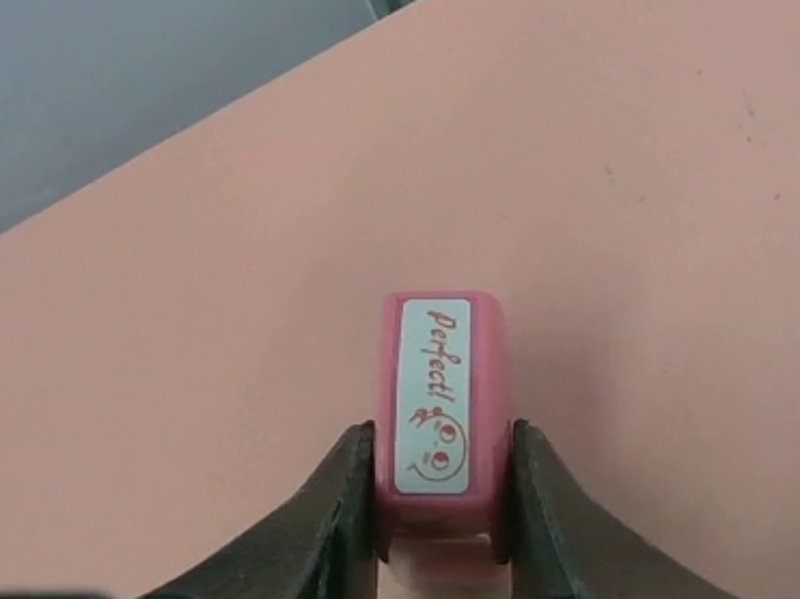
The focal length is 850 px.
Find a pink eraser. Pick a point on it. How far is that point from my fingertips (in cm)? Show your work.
Where the fingertips would meet: pixel (446, 446), depth ≈ 14.9 cm
Pink eraser: pixel (440, 455), depth ≈ 11.5 cm
Forward = object depth − fingertip depth = 11.5 − 14.9 = -3.4 cm
Right of the fingertips ≈ 0.0 cm
Down from the fingertips ≈ -0.3 cm
Total distance = √(forward² + right² + down²) = √((-3.4)² + 0.0² + (-0.3)²) = 3.4 cm
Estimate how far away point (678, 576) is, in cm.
8.4
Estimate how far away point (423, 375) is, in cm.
11.9
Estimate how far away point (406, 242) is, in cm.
19.3
